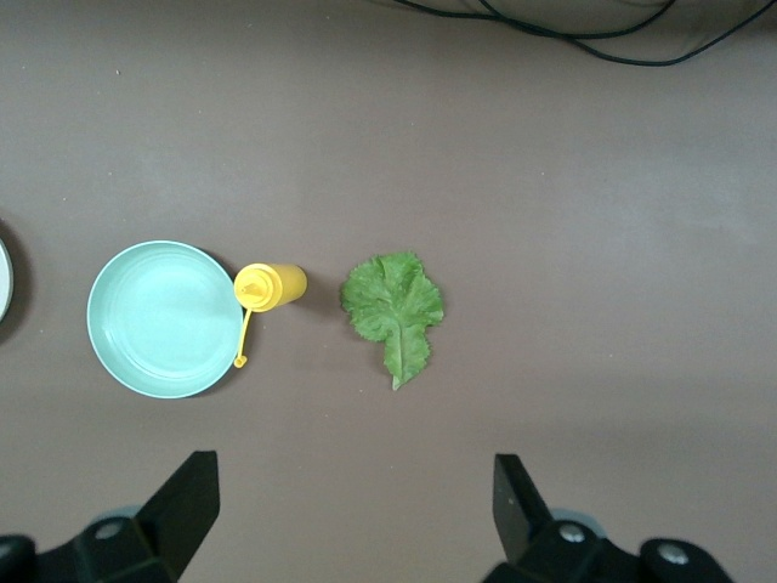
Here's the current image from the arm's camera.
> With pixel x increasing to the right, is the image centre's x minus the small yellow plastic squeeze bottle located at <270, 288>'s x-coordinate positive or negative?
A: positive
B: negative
A
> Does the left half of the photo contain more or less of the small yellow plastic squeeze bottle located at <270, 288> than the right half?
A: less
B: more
B
